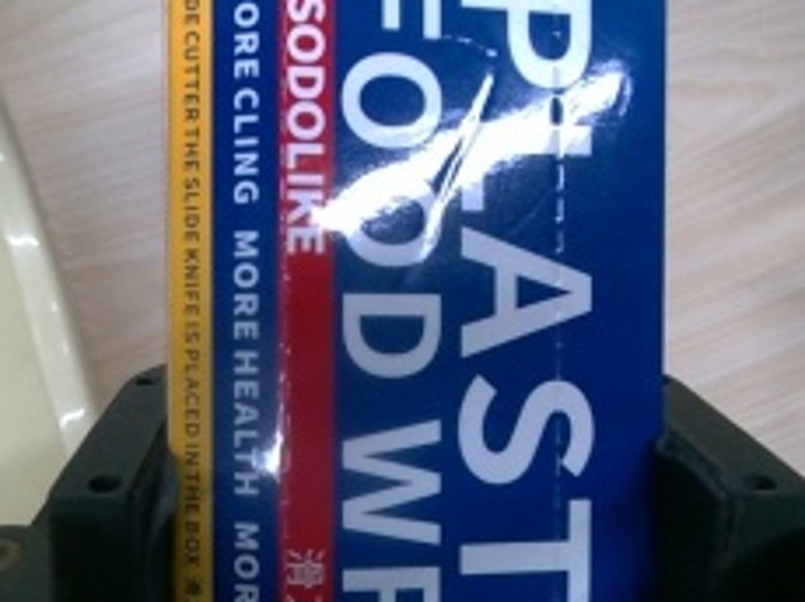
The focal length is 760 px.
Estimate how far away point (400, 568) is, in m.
0.081
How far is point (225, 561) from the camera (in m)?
0.080
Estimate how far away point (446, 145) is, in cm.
8.2
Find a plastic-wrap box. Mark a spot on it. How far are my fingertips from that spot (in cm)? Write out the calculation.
Where the fingertips would meet: at (383, 418), depth ≈ 11.4 cm
Plastic-wrap box: at (418, 89), depth ≈ 8.1 cm
Ahead = object depth - fingertip depth = 8.1 - 11.4 = -3.3 cm
Right of the fingertips ≈ 0.1 cm
Down from the fingertips ≈ -3.7 cm
Distance = √(ahead² + right² + down²) = √((-3.3)² + 0.1² + (-3.7)²) = 5.0 cm
